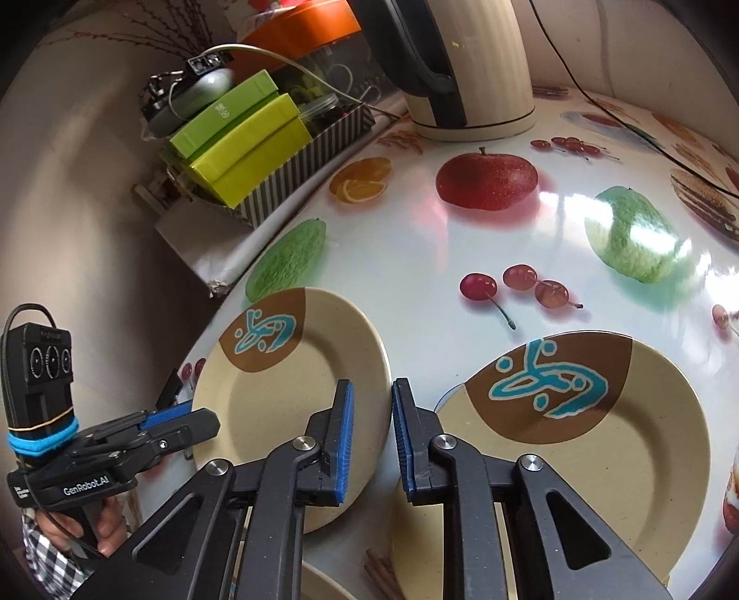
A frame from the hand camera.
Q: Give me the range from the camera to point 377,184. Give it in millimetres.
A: 235
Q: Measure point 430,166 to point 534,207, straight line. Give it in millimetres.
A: 102
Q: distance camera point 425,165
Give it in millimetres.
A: 225
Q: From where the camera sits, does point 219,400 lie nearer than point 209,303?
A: Yes.
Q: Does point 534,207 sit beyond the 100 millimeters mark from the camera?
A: Yes.
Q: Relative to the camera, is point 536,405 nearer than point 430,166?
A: Yes.
